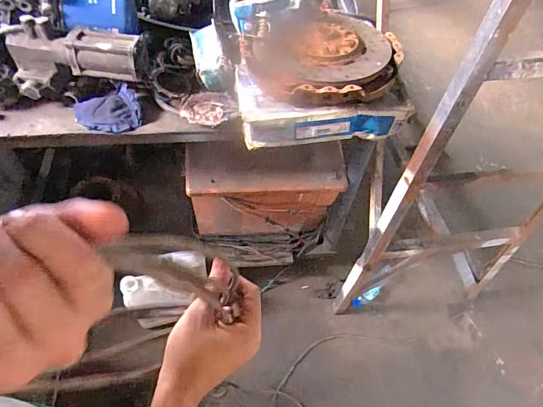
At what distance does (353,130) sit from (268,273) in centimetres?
75.0

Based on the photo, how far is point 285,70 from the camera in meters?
0.842

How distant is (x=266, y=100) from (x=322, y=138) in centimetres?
15.6

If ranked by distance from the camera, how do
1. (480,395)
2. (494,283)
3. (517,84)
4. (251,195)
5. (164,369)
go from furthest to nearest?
(517,84), (494,283), (480,395), (251,195), (164,369)

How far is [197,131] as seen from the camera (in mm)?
886

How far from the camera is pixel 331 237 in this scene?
1.451 m

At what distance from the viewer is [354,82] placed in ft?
2.655

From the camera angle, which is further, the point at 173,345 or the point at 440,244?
the point at 440,244

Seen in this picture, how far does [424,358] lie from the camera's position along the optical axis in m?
1.538

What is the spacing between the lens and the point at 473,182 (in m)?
0.977

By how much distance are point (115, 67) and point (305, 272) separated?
3.372ft

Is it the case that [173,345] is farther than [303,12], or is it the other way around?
[303,12]

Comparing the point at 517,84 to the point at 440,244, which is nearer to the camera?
the point at 440,244

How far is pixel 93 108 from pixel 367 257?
0.859 metres

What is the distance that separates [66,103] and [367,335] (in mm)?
1337

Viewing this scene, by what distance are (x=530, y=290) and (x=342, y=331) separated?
0.854m

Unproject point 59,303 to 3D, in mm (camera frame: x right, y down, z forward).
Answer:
(-95, 45, 170)

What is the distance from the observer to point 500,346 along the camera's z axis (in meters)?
1.526

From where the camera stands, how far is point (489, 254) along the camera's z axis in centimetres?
132.5

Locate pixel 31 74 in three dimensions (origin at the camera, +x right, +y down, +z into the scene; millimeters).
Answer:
(-558, -300, 884)

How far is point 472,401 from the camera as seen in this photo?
1.459 metres

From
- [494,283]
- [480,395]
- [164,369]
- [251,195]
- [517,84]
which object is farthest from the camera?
[517,84]

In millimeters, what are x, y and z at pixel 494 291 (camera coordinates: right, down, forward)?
(979, 385, 1666)
